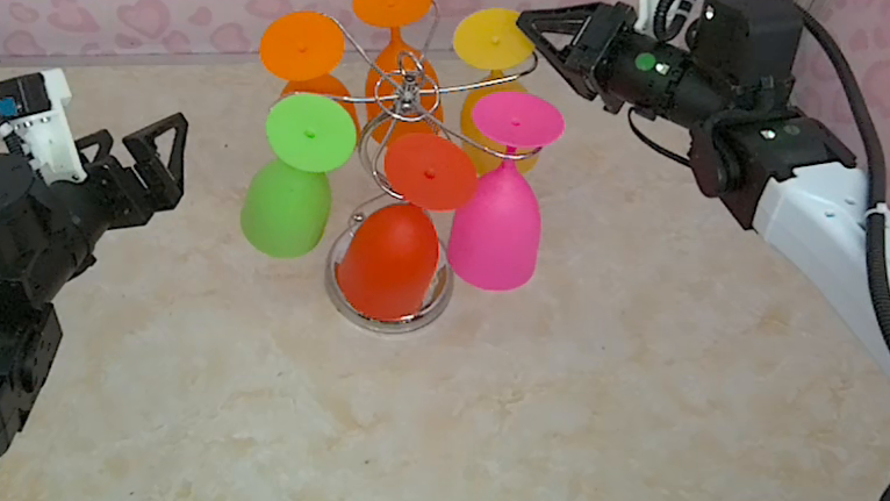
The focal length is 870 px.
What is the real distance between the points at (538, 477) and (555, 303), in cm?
19.7
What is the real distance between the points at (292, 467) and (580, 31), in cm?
50.7
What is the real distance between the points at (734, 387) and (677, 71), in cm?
44.0
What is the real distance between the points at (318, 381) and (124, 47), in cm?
57.8
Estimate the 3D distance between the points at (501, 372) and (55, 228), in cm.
51.7
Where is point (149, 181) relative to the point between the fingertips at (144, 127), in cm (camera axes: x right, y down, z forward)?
2.1, 4.4, -8.3
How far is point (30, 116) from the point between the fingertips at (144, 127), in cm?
13.3
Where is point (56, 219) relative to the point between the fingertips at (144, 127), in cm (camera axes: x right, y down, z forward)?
-4.2, 7.0, -12.0
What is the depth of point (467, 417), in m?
0.902
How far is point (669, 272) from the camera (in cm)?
101.5
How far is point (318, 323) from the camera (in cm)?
97.2
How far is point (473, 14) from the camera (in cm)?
81.2
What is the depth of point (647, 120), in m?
0.707
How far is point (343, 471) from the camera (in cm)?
86.7
